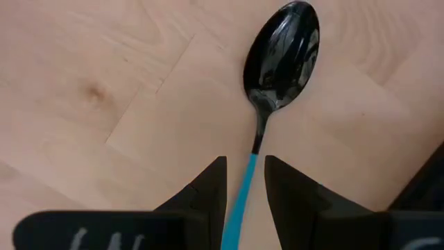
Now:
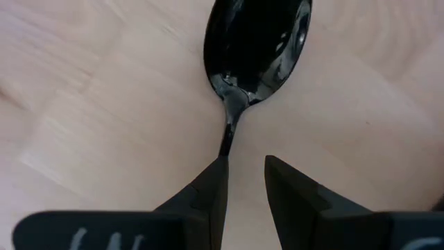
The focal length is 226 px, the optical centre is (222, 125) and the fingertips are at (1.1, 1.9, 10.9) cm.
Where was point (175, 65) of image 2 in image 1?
[224, 76]
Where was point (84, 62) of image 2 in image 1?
[159, 72]
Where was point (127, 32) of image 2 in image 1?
[190, 50]
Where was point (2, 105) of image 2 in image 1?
[99, 103]
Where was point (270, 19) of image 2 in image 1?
[291, 44]
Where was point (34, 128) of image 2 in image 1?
[119, 119]
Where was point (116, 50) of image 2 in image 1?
[182, 62]
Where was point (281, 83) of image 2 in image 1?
[300, 91]
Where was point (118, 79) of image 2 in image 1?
[182, 84]
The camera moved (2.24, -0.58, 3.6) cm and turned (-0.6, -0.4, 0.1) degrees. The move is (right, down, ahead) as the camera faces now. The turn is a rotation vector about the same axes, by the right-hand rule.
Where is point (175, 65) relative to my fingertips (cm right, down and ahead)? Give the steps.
In image 1: (224, 76)
Lens distortion: small
With the camera's turn undone = (224, 76) rotated by (0.6, 0.4, -0.1) degrees = (225, 74)
Parallax in x = 225 − 175 = 50 px
Pixels from centre = 225 − 222 = 3 px
Depth = (focal length × move right − pixels from centre × move ahead) ÷ parallax = (226 × 2.24 − 3 × 3.6) ÷ 50 = (506.24 − 10.8) ÷ 50 = 495.44 ÷ 50 = 9.9 cm
Right of the camera = (x − centre x) × depth ÷ focal length = (175 − 222) × 9.9 ÷ 226 = -2.1 cm
Down from the camera = (y − centre y) × depth ÷ focal length = (65 − 125) × 9.9 ÷ 226 = -2.6 cm
Offset = (right, down, depth) − fingertips = (-2.1, -2.6, 9.9) − (1.1, 1.9, 10.9) = (-3.2, -4.5, -1.0) cm
If I closed now, would that point be between the fingertips? no
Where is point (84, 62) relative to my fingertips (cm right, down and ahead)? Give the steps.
In image 1: (159, 72)
Lens distortion: small
With the camera's turn undone = (159, 72) rotated by (0.6, 0.4, -0.1) degrees = (160, 70)
Parallax in x = 160 − 84 = 76 px
Pixels from centre = 160 − 222 = -62 px
Depth = (focal length × move right − pixels from centre × move ahead) ÷ parallax = (226 × 2.24 − (-62) × 3.6) ÷ 76 = (506.24 − (-223.2)) ÷ 76 = 729.44 ÷ 76 = 9.6 cm
Right of the camera = (x − centre x) × depth ÷ focal length = (84 − 222) × 9.6 ÷ 226 = -5.9 cm
Down from the camera = (y − centre y) × depth ÷ focal length = (62 − 125) × 9.6 ÷ 226 = -2.7 cm
Offset = (right, down, depth) − fingertips = (-5.9, -2.7, 9.6) − (1.1, 1.9, 10.9) = (-7.0, -4.6, -1.3) cm
If I closed now, would that point be between the fingertips? no
